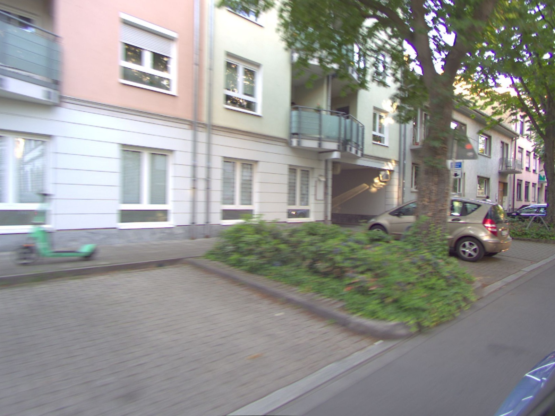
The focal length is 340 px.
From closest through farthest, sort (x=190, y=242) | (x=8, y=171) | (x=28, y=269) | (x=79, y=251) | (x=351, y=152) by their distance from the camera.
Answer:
(x=28, y=269) → (x=79, y=251) → (x=8, y=171) → (x=190, y=242) → (x=351, y=152)

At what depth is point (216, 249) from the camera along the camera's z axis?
7.07 m

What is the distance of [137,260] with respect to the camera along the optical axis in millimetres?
6187

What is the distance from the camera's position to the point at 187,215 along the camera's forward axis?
30.9 feet

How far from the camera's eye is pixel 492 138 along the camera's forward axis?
28094 mm

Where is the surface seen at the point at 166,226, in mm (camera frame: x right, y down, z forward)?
(-2946, 467, 9019)

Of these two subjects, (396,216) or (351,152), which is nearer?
(396,216)

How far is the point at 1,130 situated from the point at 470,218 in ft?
35.8

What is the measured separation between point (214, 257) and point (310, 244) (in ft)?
6.98

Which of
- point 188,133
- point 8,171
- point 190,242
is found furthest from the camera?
point 188,133

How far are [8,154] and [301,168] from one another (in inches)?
350

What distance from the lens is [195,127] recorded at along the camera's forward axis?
9.34 meters

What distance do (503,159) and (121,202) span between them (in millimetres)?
31585

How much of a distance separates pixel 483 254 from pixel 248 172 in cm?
685

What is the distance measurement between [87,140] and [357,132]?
9.67 meters

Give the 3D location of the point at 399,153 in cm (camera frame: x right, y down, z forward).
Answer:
(609, -261, 1751)

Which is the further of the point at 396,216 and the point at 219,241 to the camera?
the point at 396,216

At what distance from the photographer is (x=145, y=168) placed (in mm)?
8732

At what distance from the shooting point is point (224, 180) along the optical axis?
1054cm

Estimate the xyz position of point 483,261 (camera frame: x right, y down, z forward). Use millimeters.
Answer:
(5098, 1286, 8852)

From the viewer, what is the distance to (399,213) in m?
10.4

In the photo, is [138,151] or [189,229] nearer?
[138,151]

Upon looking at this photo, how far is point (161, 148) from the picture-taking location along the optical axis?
9.00 m
